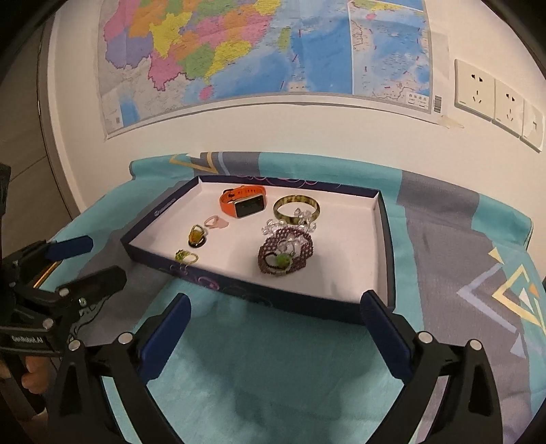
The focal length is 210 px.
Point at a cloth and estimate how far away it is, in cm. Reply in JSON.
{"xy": [249, 372], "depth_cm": 12.8}
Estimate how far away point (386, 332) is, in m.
0.07
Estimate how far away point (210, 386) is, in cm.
11.9
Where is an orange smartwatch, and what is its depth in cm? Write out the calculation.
Pixel: (243, 201)
Edge pixels: (221, 207), (265, 195)
Span in pixels = √((265 - 221)² + (207 - 195)²) = 46 px
Actual span ≈ 6.2 cm
Depth = focal length · actual span / span in pixels = 210 · 6.2 / 46 = 28.3 cm
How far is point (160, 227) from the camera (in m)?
0.27
